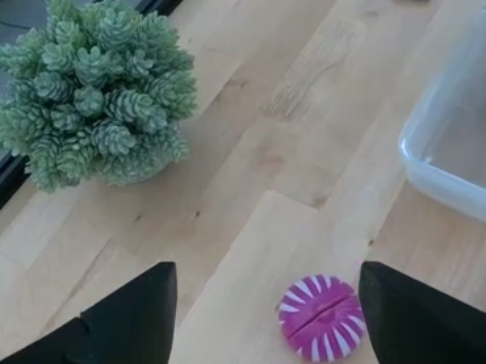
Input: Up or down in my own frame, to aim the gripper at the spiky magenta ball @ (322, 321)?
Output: Down.
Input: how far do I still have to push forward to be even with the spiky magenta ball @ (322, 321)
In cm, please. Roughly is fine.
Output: ~13 centimeters.
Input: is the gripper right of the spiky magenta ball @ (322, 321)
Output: No.
